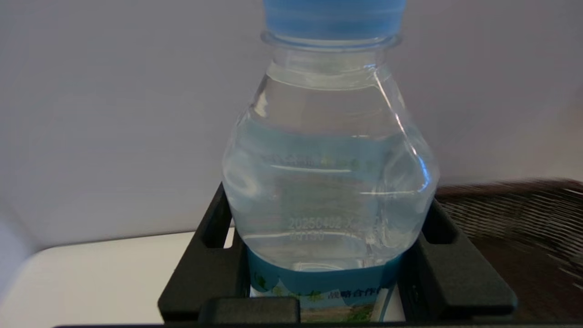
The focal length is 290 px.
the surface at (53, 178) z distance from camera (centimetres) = 38
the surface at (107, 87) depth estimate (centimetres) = 32
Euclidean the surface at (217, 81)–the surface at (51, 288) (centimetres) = 36
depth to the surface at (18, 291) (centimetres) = 39
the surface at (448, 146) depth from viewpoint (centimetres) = 43
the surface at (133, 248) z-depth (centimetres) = 45
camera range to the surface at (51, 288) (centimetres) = 39
